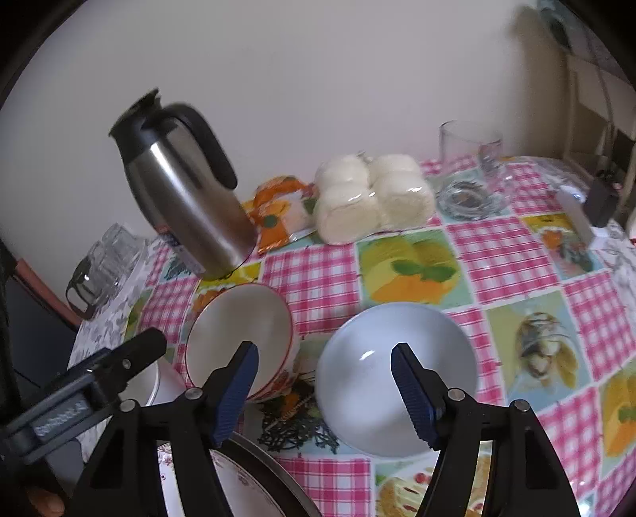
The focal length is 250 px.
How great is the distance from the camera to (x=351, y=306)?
0.252 metres

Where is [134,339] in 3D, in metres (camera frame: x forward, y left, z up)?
(0.104, 0.104, -0.033)

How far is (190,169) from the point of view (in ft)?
0.790

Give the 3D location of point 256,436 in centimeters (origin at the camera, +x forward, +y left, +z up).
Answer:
(19.6, 6.3, -15.0)

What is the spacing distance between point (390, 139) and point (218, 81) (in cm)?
32.2

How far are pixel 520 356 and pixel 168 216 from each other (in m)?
0.414

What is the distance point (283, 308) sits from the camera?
0.682 feet

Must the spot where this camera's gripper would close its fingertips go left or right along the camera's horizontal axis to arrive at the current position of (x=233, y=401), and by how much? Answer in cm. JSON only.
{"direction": "left", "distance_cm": 3.4}

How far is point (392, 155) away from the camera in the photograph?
0.911ft

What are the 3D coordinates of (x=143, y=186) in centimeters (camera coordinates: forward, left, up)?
(22.4, 21.9, 11.5)

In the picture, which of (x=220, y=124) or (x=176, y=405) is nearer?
(x=176, y=405)

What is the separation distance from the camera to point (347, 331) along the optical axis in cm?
18.1

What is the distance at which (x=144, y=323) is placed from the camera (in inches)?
12.97

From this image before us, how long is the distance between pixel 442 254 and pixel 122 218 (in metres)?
0.716

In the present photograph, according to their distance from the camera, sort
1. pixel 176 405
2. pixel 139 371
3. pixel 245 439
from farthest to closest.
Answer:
pixel 245 439 → pixel 139 371 → pixel 176 405

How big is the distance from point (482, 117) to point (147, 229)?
0.808 metres

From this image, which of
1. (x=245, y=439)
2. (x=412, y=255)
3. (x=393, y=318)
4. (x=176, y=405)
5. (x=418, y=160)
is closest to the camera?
(x=176, y=405)

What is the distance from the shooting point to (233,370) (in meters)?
0.088

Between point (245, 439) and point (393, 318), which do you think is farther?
point (393, 318)

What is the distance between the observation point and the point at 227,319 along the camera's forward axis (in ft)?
0.777

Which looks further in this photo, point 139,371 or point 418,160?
point 418,160

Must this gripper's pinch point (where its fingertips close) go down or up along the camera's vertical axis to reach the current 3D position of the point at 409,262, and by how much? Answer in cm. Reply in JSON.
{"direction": "up", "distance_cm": 5.7}

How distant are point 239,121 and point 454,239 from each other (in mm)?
390

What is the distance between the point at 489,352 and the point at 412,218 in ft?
0.573

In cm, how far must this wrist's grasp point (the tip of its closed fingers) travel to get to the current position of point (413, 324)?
8.8

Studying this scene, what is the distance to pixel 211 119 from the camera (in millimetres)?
335

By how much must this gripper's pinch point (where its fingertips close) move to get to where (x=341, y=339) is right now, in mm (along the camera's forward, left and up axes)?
(50, -13, -7)
